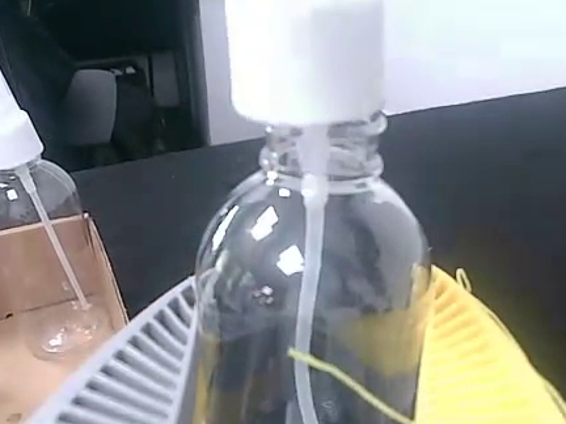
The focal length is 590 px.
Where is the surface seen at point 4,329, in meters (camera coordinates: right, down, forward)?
(-0.148, 0.062, 0.330)

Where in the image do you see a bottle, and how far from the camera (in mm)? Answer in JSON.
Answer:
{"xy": [307, 284], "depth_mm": 95}

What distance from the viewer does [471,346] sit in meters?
0.099

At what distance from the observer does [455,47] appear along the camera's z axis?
98.1cm

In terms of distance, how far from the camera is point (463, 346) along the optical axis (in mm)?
100

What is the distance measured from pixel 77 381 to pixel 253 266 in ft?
0.103

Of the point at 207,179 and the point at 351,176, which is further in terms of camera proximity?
the point at 207,179

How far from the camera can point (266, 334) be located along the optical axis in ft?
0.321

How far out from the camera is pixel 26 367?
30.9 cm

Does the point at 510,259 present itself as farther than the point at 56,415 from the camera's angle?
Yes

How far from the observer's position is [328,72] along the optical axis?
0.085 metres

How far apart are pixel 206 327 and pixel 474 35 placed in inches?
37.46

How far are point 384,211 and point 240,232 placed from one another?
0.025m

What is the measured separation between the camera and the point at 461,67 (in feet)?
3.231

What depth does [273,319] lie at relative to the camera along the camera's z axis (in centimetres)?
9.7

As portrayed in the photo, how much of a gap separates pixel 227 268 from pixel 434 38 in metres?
0.998

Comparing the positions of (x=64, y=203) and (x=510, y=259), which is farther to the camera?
(x=510, y=259)

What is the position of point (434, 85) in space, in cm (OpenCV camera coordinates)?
(26.9, -22.5, 104.5)
